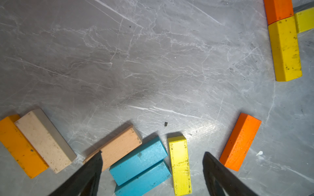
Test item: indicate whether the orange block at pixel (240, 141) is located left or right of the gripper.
Right

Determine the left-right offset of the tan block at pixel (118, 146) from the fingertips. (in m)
Left 0.052 m

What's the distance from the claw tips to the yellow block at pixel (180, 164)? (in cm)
10.5 cm

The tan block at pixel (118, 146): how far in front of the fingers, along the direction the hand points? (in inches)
2.1 in

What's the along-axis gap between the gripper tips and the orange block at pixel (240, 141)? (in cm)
6.8 cm

